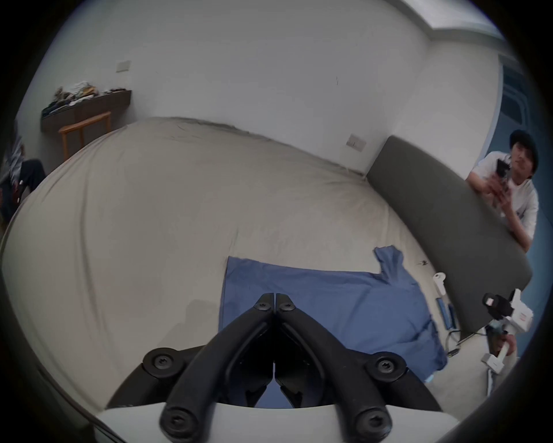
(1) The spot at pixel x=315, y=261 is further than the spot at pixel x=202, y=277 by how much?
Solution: 12.6 cm
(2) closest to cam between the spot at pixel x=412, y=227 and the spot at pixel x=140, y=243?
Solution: the spot at pixel x=140, y=243
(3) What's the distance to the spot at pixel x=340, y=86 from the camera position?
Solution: 88.3 cm
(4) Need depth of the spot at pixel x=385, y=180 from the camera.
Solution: 111.3 cm
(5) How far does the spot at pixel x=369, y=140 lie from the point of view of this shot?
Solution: 116.5 cm
